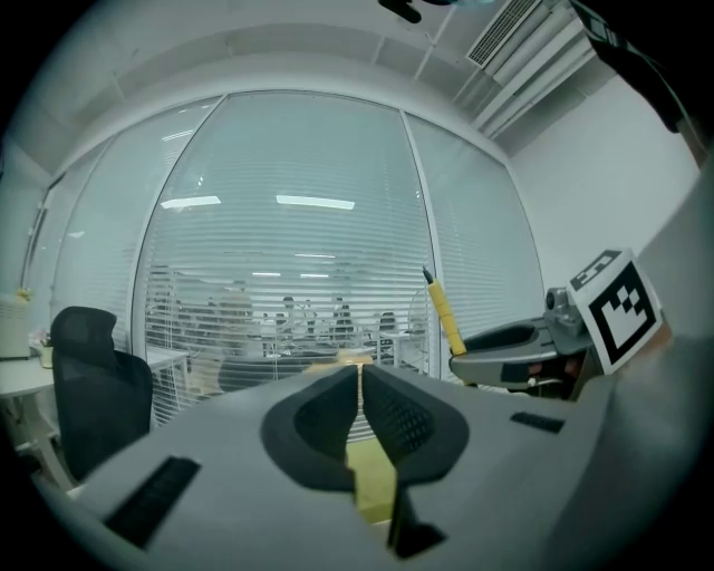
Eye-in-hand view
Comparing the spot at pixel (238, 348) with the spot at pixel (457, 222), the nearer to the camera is the spot at pixel (238, 348).
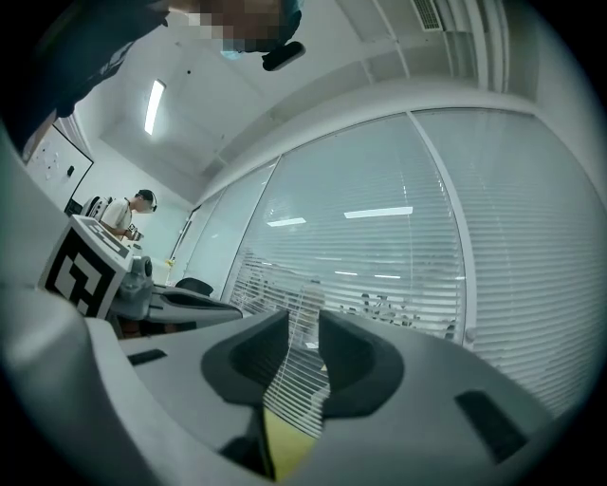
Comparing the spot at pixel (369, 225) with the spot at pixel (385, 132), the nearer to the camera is the spot at pixel (369, 225).
